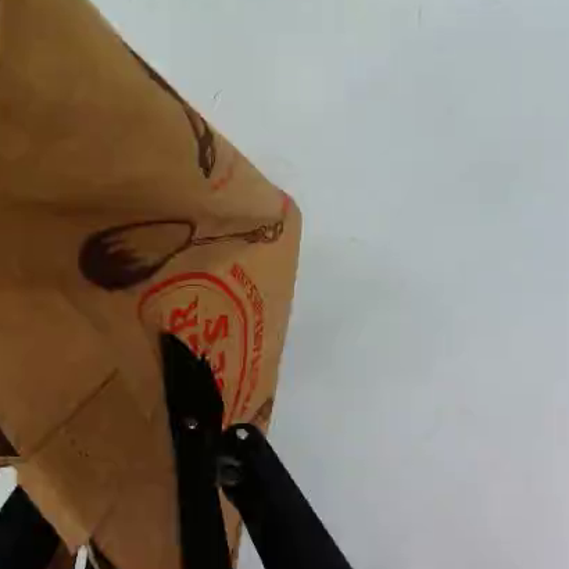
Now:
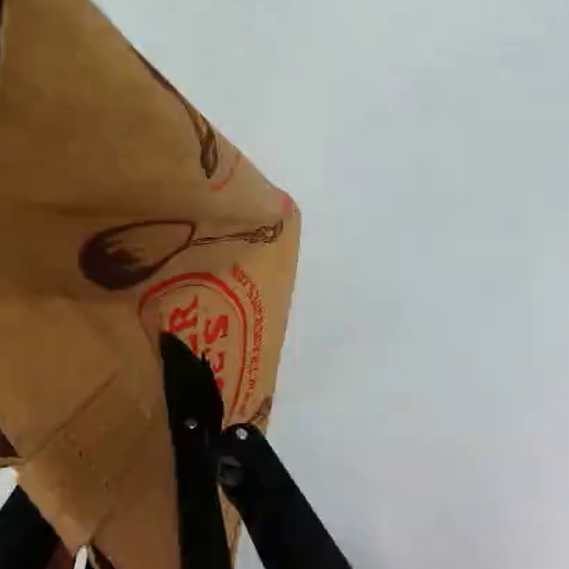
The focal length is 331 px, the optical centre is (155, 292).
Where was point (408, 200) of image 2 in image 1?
[471, 160]
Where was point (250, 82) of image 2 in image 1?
out of view
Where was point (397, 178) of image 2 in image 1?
[458, 130]
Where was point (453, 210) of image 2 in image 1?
[525, 173]
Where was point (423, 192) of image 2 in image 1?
[491, 149]
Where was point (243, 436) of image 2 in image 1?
on the gripper
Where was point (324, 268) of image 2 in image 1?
[359, 249]
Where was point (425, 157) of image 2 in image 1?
[494, 103]
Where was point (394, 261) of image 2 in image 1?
[450, 240]
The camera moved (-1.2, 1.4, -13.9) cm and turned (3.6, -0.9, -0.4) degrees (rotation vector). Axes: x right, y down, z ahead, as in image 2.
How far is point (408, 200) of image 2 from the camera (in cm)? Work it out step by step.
In image 1: (471, 160)
Lens distortion: too large to triangulate
Estimated depth: about 58.3 cm
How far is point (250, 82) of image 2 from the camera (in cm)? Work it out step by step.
In image 1: out of view, so can't triangulate
Estimated depth: about 60.3 cm
